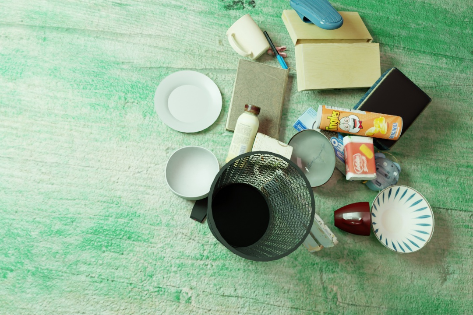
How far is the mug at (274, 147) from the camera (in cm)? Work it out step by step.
Edge pixels: (254, 141), (292, 149)
Actual span ~ 10.1 cm
Apparent span = sqrt((292 - 254)**2 + (149 - 141)**2) = 39 px
Focal length ~ 400 px
Distance from the camera = focal length * actual span / apparent span = 400 * 10.1 / 39 = 103.6 cm
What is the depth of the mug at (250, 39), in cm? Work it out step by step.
Edge pixels: (234, 22), (260, 55)
Actual span ~ 11.5 cm
Apparent span = sqrt((260 - 234)**2 + (55 - 22)**2) = 42 px
Distance from the camera = focal length * actual span / apparent span = 400 * 11.5 / 42 = 109.5 cm
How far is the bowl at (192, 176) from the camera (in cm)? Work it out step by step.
Edge pixels: (192, 145), (192, 200)
Actual span ~ 13.3 cm
Apparent span = 200 - 145 = 55 px
Distance from the camera = focal length * actual span / apparent span = 400 * 13.3 / 55 = 96.7 cm
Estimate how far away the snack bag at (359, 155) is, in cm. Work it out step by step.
Edge pixels: (357, 135), (361, 180)
Actual span ~ 11.6 cm
Apparent span = sqrt((361 - 357)**2 + (180 - 135)**2) = 45 px
Distance from the camera = focal length * actual span / apparent span = 400 * 11.6 / 45 = 103.1 cm
